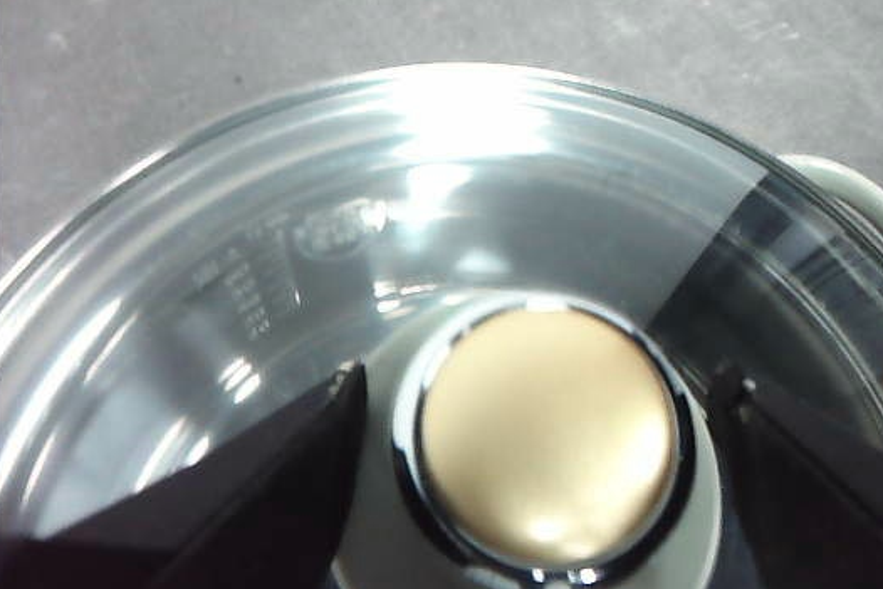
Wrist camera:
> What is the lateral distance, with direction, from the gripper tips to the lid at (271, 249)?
I'd say 72 millimetres to the left.
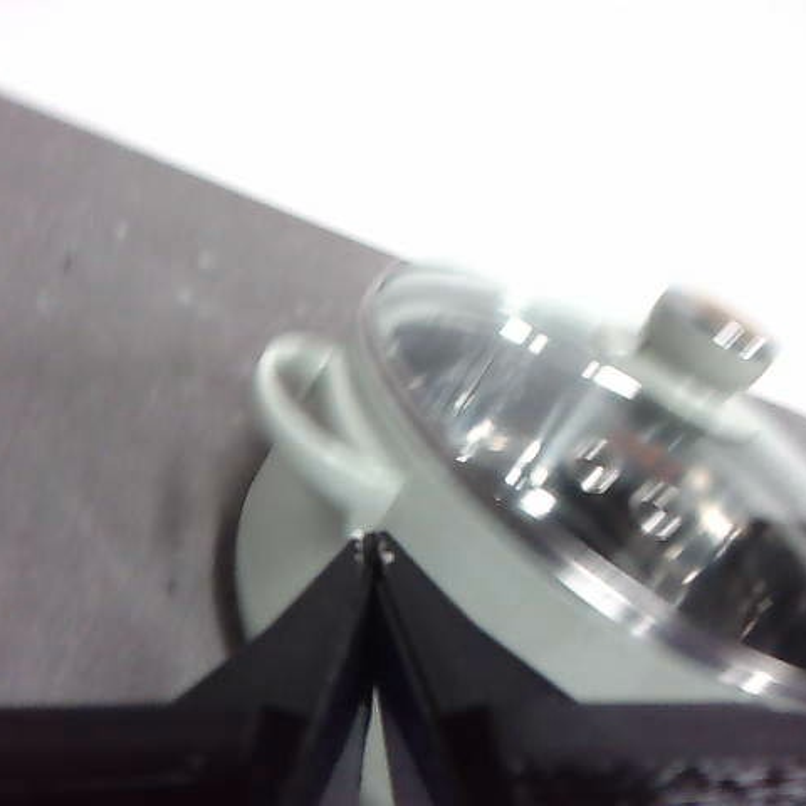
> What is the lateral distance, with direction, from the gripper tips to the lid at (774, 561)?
I'd say 174 millimetres to the right.
